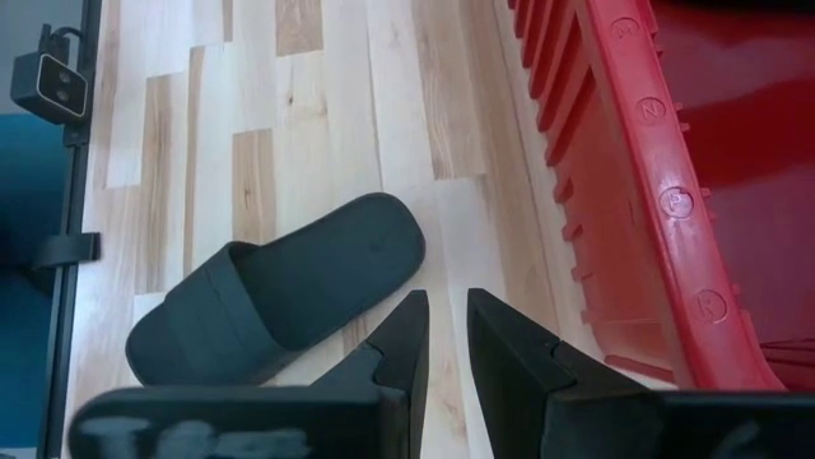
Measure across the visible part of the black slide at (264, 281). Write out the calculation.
True span ≈ 9.3 cm
Edges: (237, 242), (309, 347)
Span in pixels = sqrt((309 - 237)^2 + (347 - 242)^2) = 127 px
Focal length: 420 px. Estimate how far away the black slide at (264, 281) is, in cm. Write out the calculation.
Distance = focal length * true span / span in pixels = 420 * 9.3 / 127 = 30.8 cm
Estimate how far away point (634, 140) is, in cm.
13.6
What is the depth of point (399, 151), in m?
0.36
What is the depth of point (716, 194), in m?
0.32
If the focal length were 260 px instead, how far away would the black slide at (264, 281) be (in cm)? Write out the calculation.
Distance = focal length * true span / span in pixels = 260 * 9.3 / 127 = 19.0 cm
